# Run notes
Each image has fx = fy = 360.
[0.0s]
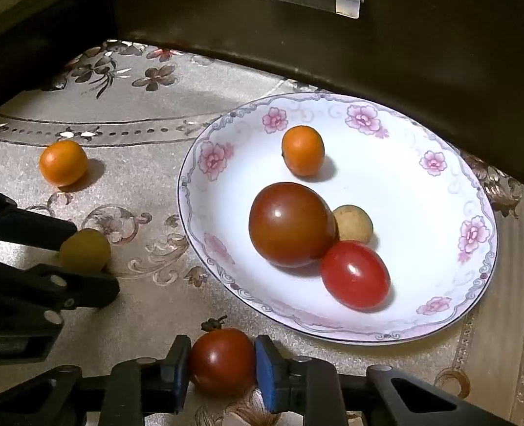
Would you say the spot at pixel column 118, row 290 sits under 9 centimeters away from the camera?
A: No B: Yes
A
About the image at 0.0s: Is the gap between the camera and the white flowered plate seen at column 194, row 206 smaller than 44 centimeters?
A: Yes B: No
A
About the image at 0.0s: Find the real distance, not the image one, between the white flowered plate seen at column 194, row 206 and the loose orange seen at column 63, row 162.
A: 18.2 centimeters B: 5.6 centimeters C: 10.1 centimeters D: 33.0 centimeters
C
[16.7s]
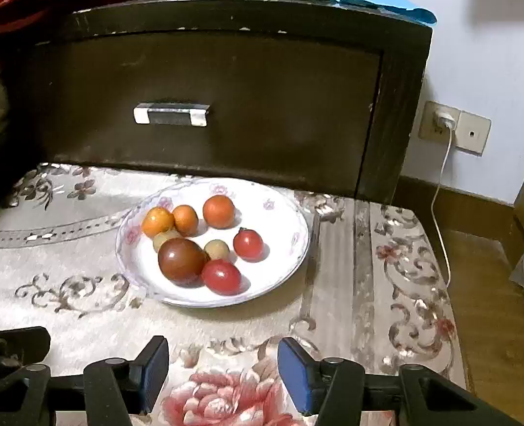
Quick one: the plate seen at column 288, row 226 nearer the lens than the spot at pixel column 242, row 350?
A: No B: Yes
A
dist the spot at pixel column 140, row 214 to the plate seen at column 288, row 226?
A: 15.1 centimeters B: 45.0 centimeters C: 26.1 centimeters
A
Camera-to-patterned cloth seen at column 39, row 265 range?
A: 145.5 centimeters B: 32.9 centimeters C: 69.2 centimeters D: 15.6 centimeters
B
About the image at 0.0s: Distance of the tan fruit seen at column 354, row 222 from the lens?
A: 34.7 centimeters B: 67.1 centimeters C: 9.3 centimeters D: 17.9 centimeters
D
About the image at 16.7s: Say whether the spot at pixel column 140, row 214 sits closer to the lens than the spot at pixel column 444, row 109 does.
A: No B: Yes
B
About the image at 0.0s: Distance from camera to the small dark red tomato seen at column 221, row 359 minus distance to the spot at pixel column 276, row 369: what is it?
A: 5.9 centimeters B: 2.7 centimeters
B
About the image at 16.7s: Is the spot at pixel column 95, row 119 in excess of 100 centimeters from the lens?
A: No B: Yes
A
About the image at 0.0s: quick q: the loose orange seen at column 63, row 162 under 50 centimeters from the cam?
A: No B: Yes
B
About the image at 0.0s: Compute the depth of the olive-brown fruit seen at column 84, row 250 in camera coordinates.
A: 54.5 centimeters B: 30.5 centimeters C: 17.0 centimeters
C
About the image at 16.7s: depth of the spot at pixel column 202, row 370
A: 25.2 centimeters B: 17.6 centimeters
A
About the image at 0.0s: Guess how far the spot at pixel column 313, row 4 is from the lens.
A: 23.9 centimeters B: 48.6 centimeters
A
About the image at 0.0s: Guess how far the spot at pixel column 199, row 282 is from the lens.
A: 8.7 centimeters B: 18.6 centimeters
B
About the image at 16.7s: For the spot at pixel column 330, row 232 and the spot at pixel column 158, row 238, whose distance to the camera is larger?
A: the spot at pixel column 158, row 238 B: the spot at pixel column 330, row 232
B
